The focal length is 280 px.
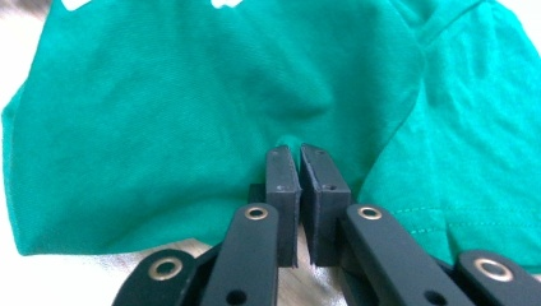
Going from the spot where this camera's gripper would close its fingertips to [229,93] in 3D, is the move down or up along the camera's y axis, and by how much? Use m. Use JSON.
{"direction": "up", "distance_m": 0.035}

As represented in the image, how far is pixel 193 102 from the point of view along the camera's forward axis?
5.04 inches

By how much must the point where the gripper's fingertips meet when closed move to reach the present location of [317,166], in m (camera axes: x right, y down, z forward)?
(0.006, -0.002, -0.023)

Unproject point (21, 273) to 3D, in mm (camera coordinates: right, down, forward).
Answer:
(-97, 47, 108)

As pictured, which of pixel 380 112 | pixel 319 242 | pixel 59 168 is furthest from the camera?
pixel 380 112

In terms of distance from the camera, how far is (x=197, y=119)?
4.91 inches

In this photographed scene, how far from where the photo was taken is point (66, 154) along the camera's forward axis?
105mm

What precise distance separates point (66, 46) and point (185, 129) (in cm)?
7.1

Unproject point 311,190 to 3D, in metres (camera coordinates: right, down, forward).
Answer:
(0.012, 0.011, 0.080)

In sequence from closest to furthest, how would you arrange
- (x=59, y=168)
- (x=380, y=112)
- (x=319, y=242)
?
(x=319, y=242) < (x=59, y=168) < (x=380, y=112)

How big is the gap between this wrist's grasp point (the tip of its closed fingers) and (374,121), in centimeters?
4.6

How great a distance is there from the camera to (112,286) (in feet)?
0.320

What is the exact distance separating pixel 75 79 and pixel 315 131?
4.35 inches

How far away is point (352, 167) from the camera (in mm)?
124

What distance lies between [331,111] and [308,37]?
0.152ft

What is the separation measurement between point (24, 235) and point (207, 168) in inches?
2.50

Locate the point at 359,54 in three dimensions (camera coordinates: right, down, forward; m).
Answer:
(0.045, -0.049, 0.139)

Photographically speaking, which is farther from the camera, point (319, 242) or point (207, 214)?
point (207, 214)

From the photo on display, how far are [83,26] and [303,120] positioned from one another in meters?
0.117

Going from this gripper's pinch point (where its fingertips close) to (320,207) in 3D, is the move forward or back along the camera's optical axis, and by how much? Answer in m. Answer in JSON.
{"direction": "back", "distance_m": 0.036}

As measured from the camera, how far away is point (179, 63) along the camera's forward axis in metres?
0.135

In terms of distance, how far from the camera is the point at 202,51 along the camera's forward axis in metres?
0.139

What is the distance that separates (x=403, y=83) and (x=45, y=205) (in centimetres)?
15.4

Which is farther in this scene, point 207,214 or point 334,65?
point 334,65

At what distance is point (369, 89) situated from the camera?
0.429 feet

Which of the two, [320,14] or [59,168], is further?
[320,14]

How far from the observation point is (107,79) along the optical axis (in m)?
0.124
